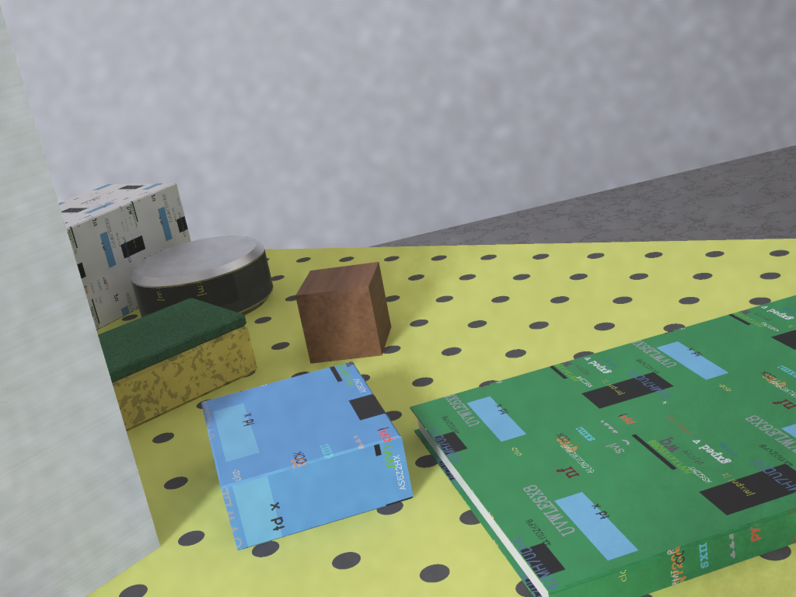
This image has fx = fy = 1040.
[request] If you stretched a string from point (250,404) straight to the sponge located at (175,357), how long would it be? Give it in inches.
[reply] About 4 inches.
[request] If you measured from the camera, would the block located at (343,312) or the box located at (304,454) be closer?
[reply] the box
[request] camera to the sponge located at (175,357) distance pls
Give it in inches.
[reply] Roughly 20 inches.
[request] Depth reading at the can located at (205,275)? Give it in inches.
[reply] Looks like 24 inches.
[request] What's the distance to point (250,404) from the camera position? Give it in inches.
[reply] Approximately 17 inches.
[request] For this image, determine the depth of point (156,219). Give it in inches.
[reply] About 27 inches from the camera.
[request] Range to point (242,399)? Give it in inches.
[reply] Approximately 18 inches.
